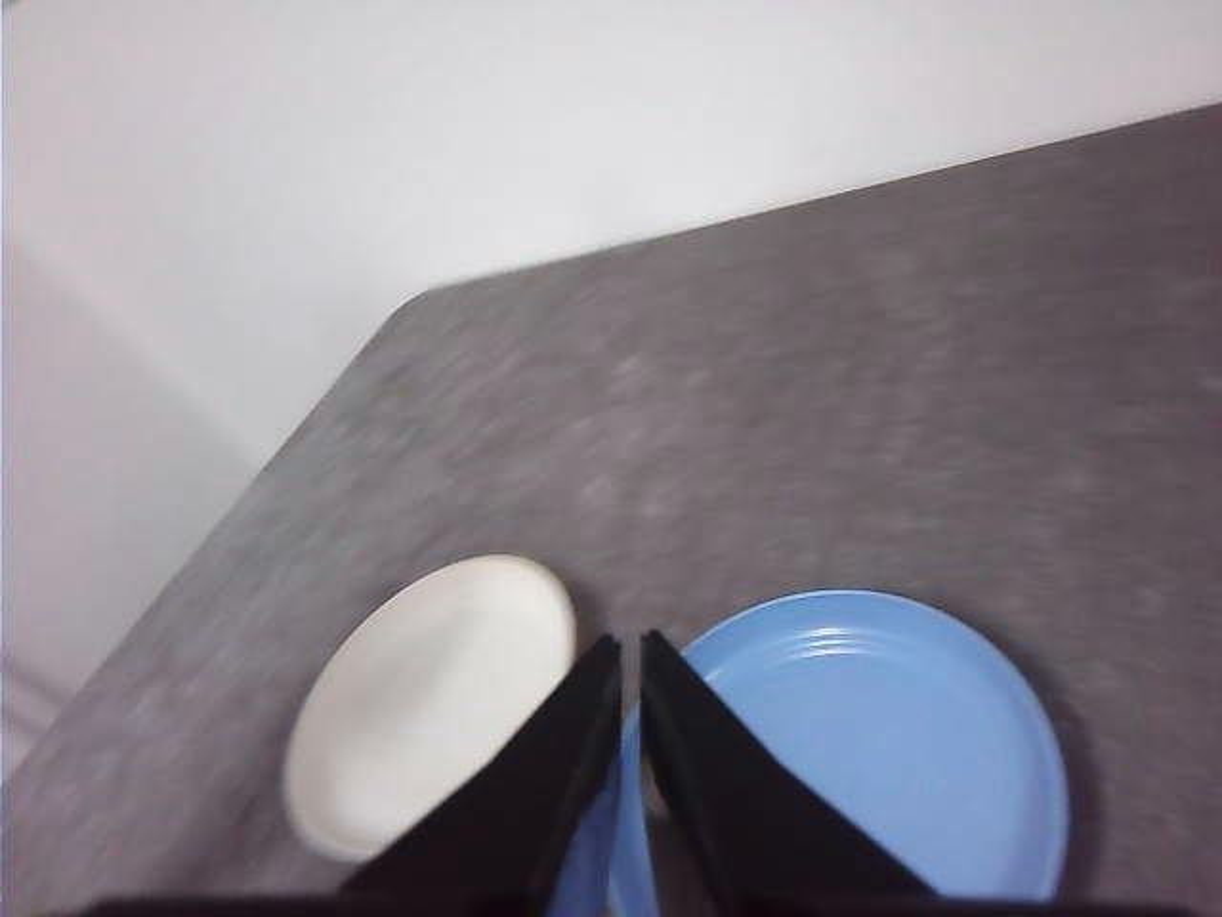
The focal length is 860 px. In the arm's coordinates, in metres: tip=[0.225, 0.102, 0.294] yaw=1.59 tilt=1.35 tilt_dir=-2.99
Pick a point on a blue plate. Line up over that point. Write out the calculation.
Blue plate: at (879, 747)
Going straight down, the gripper lands: below the image
Error right in the image: about -0.016 m
Error up in the image: about 0.156 m
Image right, in the arm's axes = (cos(yaw), sin(yaw)) = (cos(1.59), sin(1.59)) = (-0.019, 1.000)
Image up, in the arm's axes = (-sin(yaw), cos(yaw)) = (-1.000, -0.019)
Move = error right * image right + error up * image up = -0.016 * (-0.019, 1.000) + 0.156 * (-1.000, -0.019) = (-0.156, -0.019) m
Goal = tip + move = (0.225, 0.102) + (-0.156, -0.019) = (0.069, 0.083) m
Distance to move = sqrt((-0.156)^2 + (-0.019)^2) = 0.157 m
Already lined up (within 0.02 m)? 0.157 >= 0.02, so no
